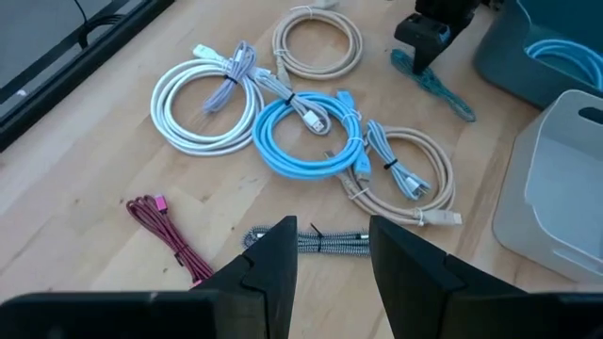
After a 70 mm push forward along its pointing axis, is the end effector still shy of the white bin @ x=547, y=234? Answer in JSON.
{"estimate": true}
